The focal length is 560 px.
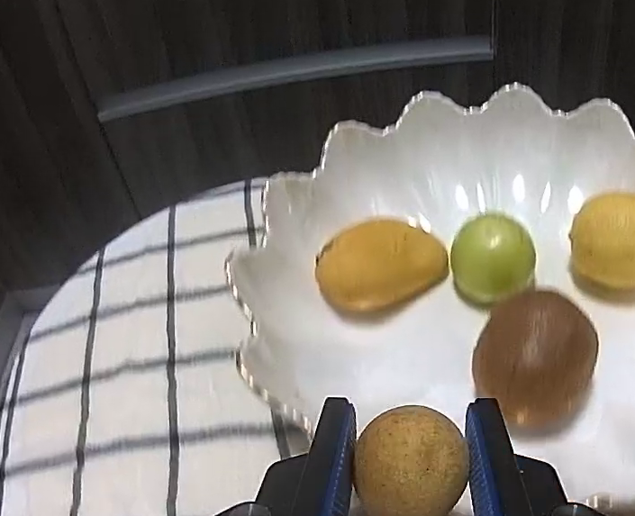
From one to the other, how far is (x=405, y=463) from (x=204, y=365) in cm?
23.6

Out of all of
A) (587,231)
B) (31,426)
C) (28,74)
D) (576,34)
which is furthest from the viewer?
(28,74)

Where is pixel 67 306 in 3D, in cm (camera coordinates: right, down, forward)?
(-18.9, 3.4, 38.4)

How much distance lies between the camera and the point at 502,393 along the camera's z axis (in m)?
0.23

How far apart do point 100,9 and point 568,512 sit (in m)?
0.80

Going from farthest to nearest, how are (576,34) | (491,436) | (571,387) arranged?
(576,34) > (571,387) > (491,436)

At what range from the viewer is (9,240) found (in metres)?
0.96

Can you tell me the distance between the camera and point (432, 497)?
0.10 m

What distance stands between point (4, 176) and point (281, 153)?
50.1cm

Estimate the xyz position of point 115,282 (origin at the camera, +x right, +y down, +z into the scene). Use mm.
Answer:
(-151, 17, 392)

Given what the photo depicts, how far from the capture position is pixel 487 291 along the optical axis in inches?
11.38

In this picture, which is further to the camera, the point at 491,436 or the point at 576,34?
the point at 576,34

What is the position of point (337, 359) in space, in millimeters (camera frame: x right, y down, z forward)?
(10, 54, 290)

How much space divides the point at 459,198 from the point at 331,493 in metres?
0.30

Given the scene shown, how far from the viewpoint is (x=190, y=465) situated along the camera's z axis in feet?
0.90

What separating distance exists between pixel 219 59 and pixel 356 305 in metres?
0.56

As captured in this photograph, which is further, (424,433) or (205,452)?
(205,452)

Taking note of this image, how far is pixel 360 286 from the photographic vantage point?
295mm

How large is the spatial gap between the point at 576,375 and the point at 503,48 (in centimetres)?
61.7

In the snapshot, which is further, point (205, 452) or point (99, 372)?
point (99, 372)

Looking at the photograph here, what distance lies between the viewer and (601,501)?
16.3 centimetres

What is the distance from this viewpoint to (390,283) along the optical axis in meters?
0.30

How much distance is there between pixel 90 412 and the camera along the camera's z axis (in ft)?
1.02
